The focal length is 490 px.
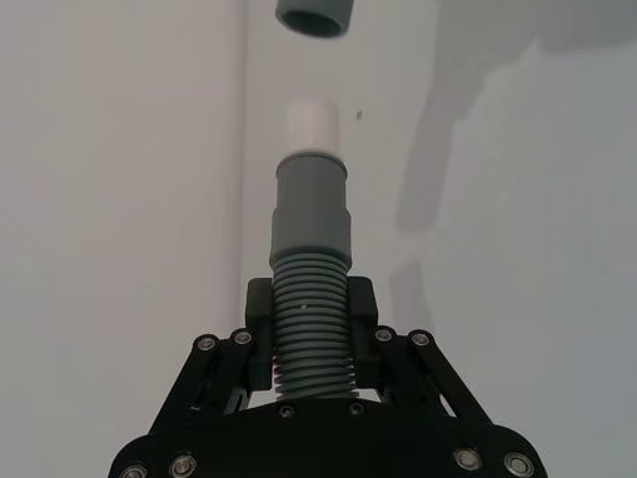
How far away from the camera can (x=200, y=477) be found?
3.46 inches

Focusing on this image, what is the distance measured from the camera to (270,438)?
97 mm

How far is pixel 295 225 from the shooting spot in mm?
146

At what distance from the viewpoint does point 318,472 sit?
9.1 cm

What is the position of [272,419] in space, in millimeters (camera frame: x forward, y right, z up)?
(101, -10, -37)

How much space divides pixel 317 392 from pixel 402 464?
4.3cm

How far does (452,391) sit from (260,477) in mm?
48

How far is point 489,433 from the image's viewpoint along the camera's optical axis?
0.308ft

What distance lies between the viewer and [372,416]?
0.327 feet

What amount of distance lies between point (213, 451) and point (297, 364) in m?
0.043

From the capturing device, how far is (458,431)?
95 millimetres

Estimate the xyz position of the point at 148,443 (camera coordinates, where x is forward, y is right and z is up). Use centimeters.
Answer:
(9.3, -3.3, -3.9)

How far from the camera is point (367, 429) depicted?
0.319 feet

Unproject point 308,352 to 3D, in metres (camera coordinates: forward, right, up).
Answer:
(0.135, -0.003, -0.031)

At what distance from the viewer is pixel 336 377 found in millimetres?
133
